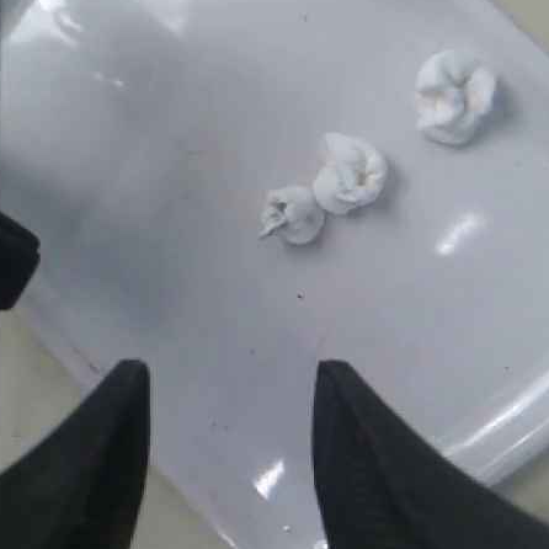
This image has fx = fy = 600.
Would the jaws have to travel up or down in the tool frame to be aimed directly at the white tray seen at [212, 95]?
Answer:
up
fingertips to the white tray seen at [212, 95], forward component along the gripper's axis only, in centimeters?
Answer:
around 12.1 cm
